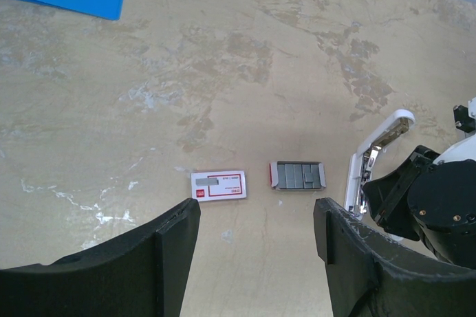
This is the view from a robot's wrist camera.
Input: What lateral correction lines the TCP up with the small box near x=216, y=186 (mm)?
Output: 68 mm to the left
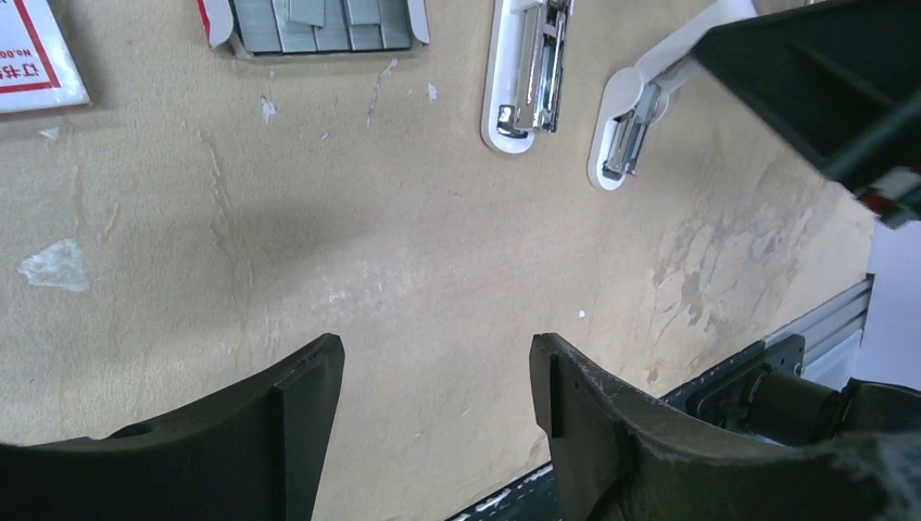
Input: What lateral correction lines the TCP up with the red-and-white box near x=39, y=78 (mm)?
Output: 108 mm to the left
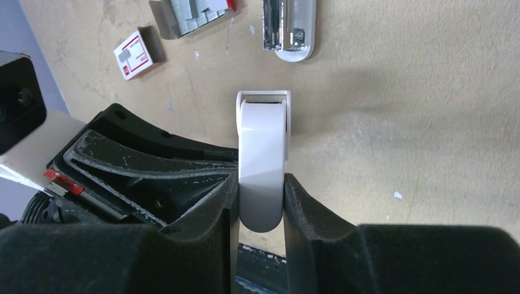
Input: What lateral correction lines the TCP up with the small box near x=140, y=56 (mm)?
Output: 131 mm to the left
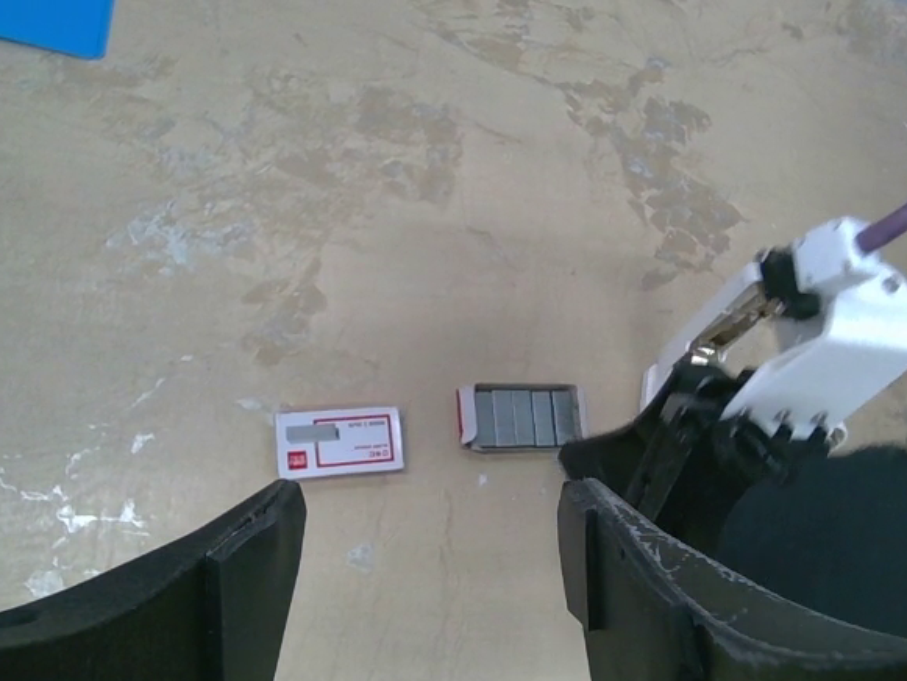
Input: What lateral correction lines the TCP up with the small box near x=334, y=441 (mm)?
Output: 70 mm to the left
